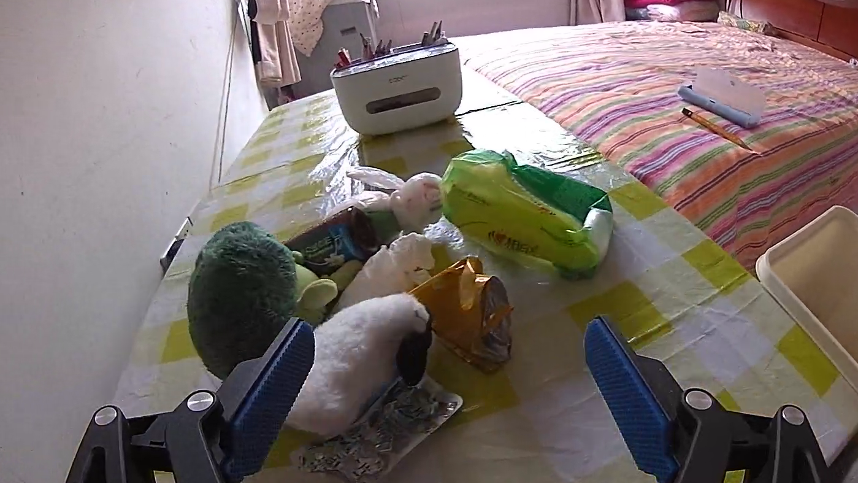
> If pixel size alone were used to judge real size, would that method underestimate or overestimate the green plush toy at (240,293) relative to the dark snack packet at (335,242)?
overestimate
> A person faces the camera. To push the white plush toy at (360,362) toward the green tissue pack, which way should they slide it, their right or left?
left
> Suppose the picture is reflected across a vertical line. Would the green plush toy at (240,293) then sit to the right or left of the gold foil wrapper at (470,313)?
right
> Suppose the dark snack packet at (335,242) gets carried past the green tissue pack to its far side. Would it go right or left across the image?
right
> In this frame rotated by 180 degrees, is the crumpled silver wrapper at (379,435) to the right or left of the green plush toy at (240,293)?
left
